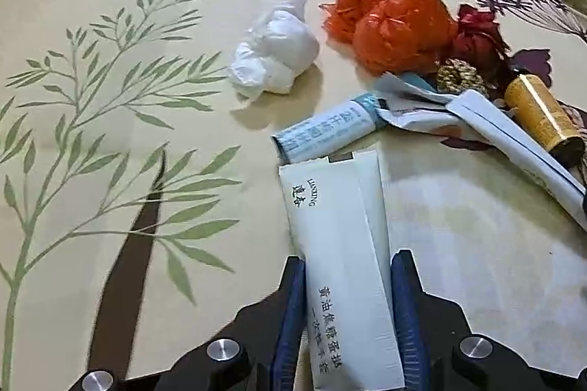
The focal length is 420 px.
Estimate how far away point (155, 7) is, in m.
0.271
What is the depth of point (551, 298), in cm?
14.8
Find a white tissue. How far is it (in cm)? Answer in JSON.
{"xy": [279, 46], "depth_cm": 19.4}
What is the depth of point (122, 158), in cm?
17.7
